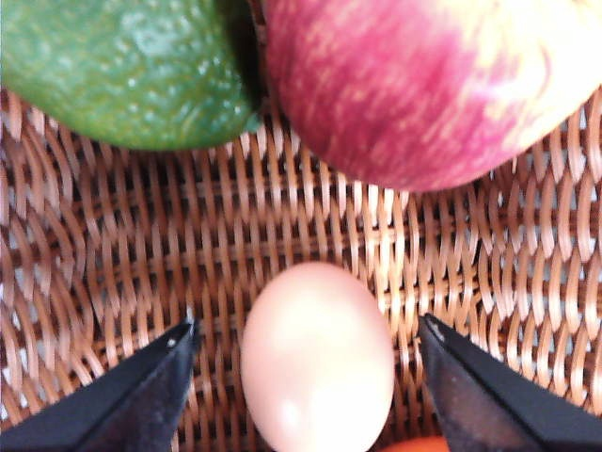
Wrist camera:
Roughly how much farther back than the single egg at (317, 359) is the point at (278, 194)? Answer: 29mm
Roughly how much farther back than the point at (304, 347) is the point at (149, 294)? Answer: 31mm
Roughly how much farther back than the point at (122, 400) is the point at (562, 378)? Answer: 45mm
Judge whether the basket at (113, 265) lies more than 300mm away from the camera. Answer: nope
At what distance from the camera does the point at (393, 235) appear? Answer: 143mm
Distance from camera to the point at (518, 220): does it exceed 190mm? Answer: nope
